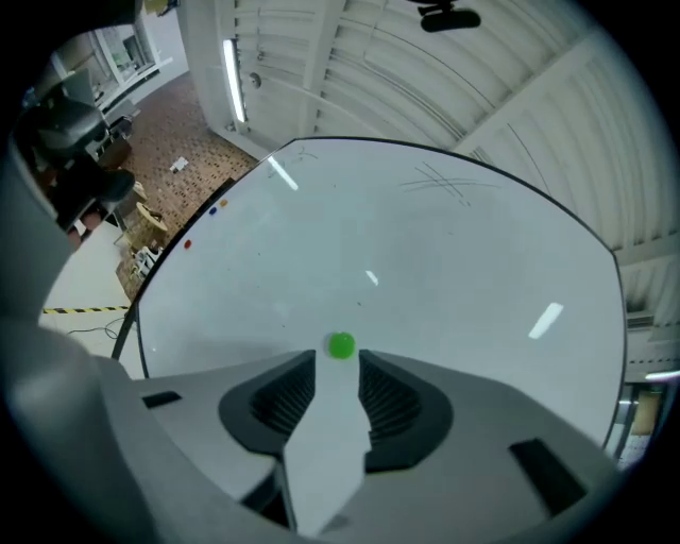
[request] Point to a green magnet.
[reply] (x=342, y=344)
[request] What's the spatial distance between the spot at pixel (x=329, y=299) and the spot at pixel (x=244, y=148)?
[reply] 3460 mm
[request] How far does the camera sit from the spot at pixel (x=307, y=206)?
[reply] 304 mm
